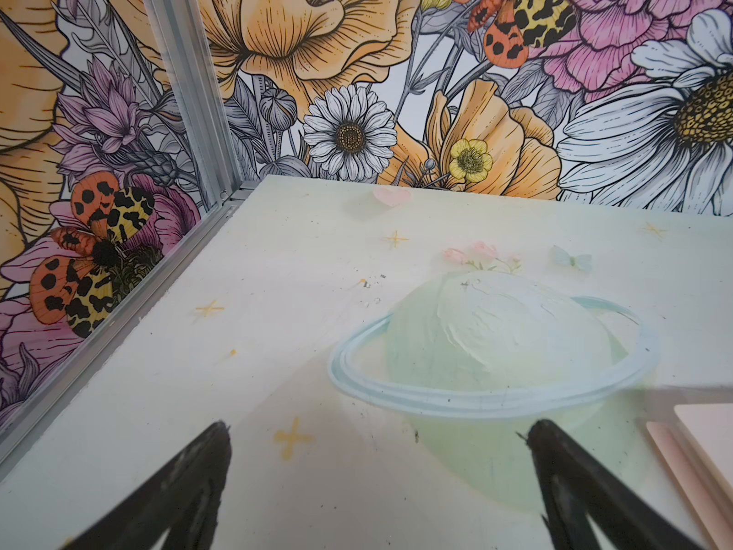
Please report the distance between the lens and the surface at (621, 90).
~0.329 m
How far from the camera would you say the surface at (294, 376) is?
~0.225 m
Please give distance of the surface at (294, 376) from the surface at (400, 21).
~0.352 m
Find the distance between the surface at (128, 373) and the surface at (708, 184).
~0.661 m
